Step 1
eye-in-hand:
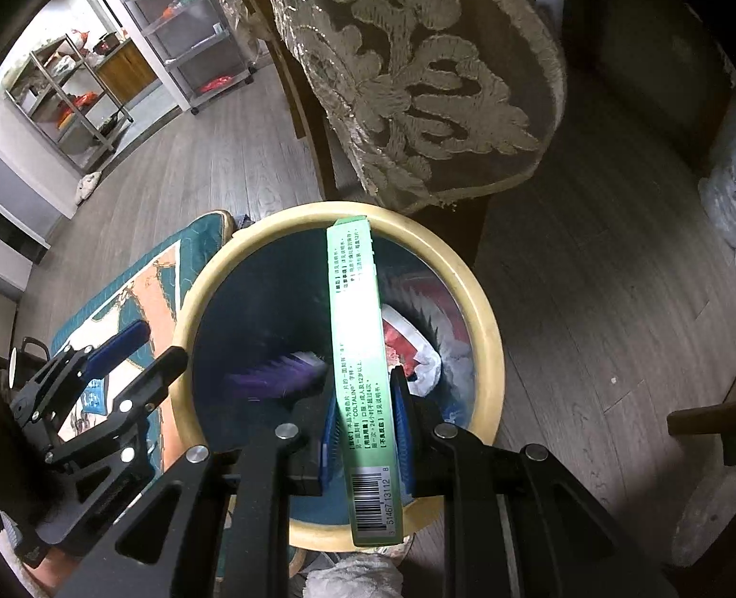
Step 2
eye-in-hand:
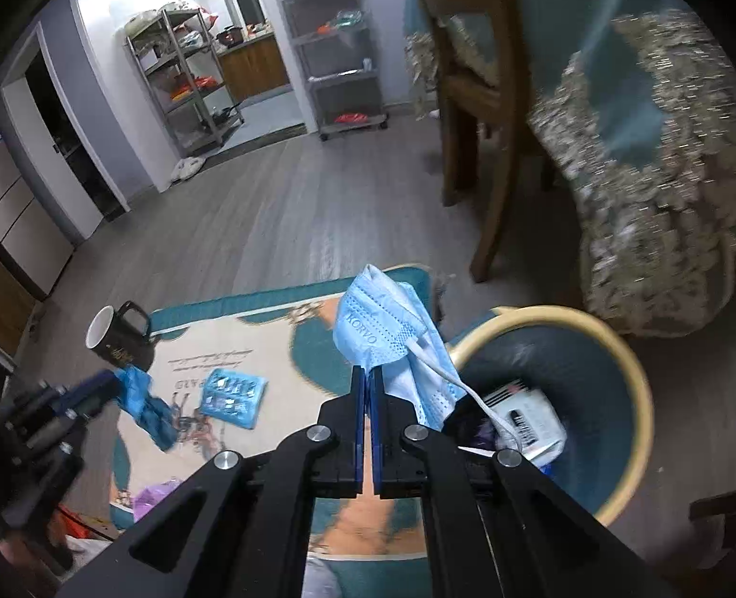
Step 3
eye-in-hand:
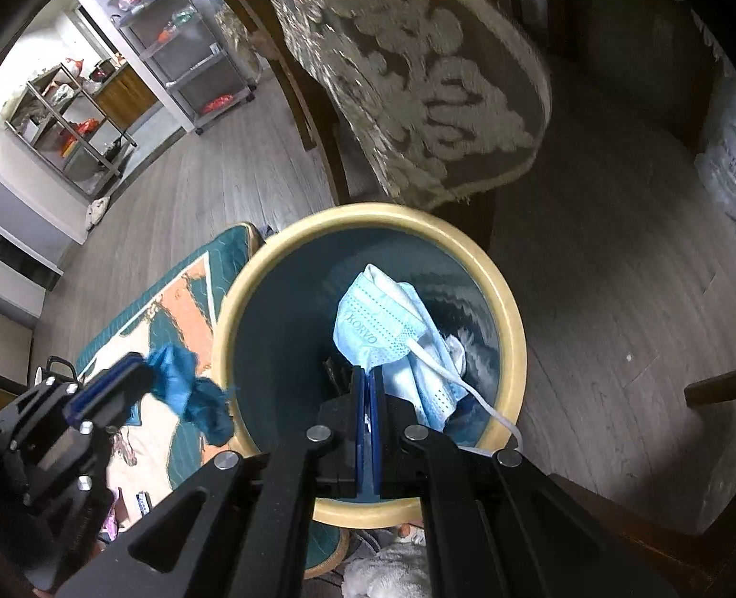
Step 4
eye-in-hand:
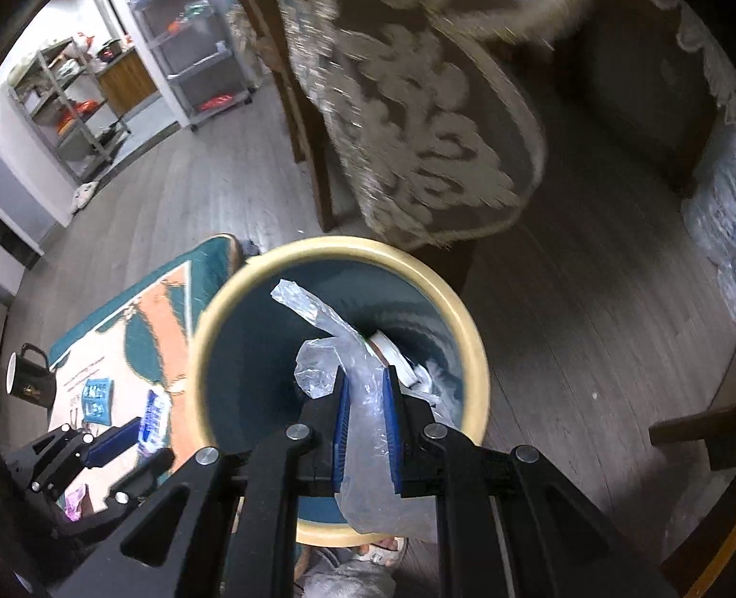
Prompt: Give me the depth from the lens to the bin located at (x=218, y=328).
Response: 25.0 cm

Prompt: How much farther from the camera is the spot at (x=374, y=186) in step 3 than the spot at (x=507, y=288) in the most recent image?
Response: 11.8 cm

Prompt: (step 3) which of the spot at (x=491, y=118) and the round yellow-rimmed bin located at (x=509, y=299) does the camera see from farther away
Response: the round yellow-rimmed bin located at (x=509, y=299)

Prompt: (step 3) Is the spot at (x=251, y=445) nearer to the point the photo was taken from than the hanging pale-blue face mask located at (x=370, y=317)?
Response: no

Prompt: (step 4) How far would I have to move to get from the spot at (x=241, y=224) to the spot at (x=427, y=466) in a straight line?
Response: 75.5 cm

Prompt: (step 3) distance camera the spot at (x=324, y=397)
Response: 38.5 cm

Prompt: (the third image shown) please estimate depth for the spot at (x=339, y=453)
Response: 7.3 cm

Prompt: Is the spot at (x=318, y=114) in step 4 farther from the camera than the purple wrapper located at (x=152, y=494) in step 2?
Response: yes

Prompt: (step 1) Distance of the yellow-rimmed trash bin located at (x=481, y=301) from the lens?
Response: 17.4 cm

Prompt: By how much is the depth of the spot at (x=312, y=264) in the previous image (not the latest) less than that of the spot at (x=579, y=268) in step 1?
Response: 15.0 cm

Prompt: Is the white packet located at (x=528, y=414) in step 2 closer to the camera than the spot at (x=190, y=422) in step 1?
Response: no

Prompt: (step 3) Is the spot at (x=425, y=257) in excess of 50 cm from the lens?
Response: no

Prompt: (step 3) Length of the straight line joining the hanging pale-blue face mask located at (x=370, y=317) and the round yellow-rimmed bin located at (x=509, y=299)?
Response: 10.9 cm

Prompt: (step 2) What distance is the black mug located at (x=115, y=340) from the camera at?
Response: 32.6 cm

